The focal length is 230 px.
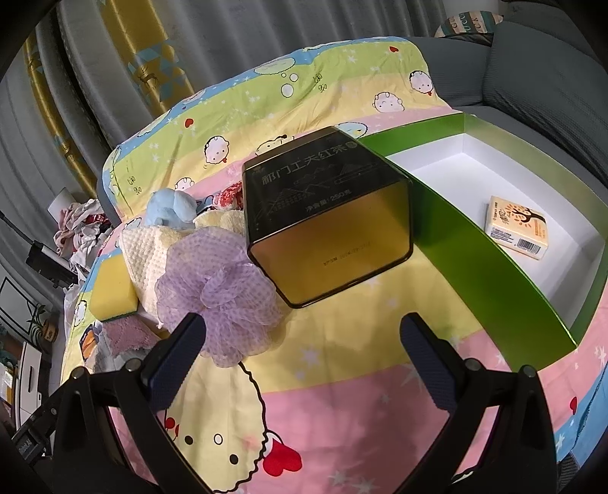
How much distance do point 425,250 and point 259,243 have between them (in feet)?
0.467

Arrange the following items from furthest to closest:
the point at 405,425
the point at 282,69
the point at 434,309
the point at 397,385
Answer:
the point at 282,69 → the point at 434,309 → the point at 397,385 → the point at 405,425

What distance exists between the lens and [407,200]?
0.152 metres

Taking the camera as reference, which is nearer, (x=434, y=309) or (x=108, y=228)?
(x=434, y=309)

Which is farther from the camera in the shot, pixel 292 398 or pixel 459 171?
pixel 459 171

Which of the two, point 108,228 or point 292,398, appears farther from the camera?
point 108,228

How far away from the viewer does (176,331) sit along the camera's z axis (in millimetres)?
83

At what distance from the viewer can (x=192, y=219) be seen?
326 millimetres

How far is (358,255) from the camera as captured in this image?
0.177 metres

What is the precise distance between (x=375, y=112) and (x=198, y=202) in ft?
1.405

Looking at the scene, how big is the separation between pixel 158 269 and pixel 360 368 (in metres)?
0.216

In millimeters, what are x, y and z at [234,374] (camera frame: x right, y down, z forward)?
(-61, 109, 175)

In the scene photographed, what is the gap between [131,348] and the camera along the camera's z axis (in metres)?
0.168

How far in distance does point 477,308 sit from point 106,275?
14.46 inches

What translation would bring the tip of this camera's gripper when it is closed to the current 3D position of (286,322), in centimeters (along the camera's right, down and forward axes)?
(-1.7, 2.8, 6.7)

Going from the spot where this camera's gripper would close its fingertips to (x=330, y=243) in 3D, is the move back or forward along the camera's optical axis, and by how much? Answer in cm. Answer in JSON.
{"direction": "forward", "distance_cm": 3.1}

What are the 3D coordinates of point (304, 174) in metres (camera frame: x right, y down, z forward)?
(0.000, -0.057, 0.174)

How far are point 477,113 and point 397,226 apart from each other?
0.556m

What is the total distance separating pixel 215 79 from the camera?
679mm

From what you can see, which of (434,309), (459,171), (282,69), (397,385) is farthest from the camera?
(282,69)

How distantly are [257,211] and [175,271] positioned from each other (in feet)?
0.272

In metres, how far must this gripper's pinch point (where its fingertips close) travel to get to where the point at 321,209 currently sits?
0.063

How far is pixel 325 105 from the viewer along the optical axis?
450 millimetres

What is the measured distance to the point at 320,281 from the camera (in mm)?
185

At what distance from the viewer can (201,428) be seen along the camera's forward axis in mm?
142

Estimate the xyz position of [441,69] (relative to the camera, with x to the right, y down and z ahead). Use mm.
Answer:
(372, -488, 410)

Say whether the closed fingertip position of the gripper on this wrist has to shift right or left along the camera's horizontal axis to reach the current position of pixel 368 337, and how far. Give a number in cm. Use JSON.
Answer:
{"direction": "right", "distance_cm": 4.7}
